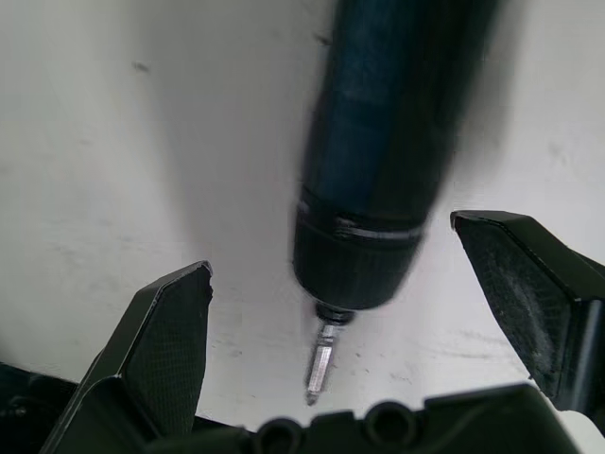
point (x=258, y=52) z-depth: 0.112 m
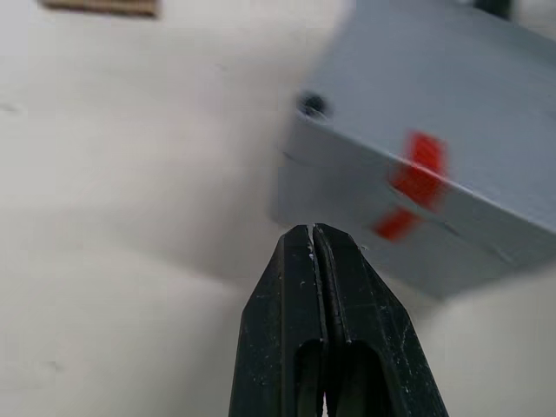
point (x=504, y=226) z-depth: 0.076 m
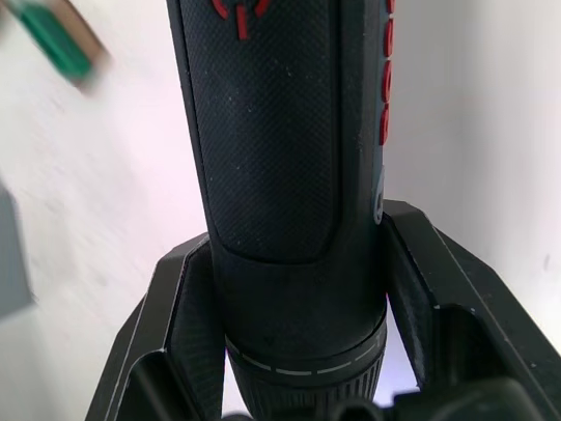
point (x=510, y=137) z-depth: 0.118 m
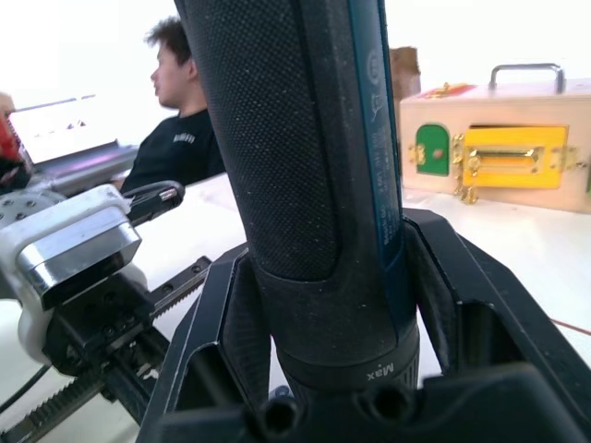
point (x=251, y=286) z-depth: 0.084 m
